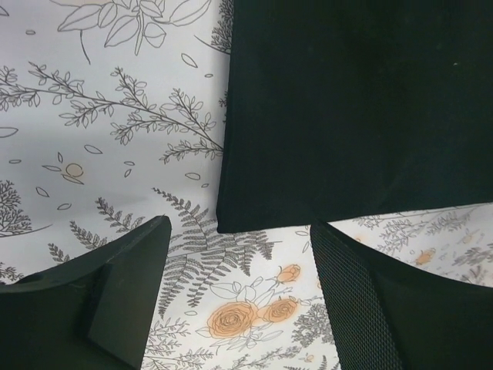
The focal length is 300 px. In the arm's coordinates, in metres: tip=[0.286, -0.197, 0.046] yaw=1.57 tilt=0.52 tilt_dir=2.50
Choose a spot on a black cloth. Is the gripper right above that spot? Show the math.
Black cloth: at (360, 115)
Spot straight below the gripper: (221, 197)
Gap right in the picture ≈ 0.082 m
Gap up in the picture ≈ 0.042 m
Picture right, in the arm's axes = (cos(yaw), sin(yaw)) = (cos(1.57), sin(1.57)) = (0.001, 1.000)
Picture up, in the arm's axes = (-sin(yaw), cos(yaw)) = (-1.000, 0.001)
Move = gap right · picture right + gap up · picture up = 0.082 · (0.001, 1.000) + 0.042 · (-1.000, 0.001) = (-0.042, 0.082) m
Goal = tip + move = (0.286, -0.197) + (-0.042, 0.082) = (0.244, -0.115) m
Length of the move = √((-0.042)² + 0.082²) = 0.092 m
Lined up (within 0.02 m)? 0.092 ≥ 0.02, so no
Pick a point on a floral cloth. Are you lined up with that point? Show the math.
Floral cloth: at (113, 85)
Spot straight below the gripper: (221, 197)
Gap right in the picture ≈ -0.047 m
Gap up in the picture ≈ 0.064 m
Picture right, in the arm's axes = (cos(yaw), sin(yaw)) = (cos(1.57), sin(1.57)) = (0.001, 1.000)
Picture up, in the arm's axes = (-sin(yaw), cos(yaw)) = (-1.000, 0.001)
Move = gap right · picture right + gap up · picture up = -0.047 · (0.001, 1.000) + 0.064 · (-1.000, 0.001) = (-0.064, -0.047) m
Goal = tip + move = (0.286, -0.197) + (-0.064, -0.047) = (0.222, -0.244) m
Length of the move = √((-0.064)² + (-0.047)²) = 0.079 m
Lined up (within 0.02 m)? 0.079 ≥ 0.02, so no
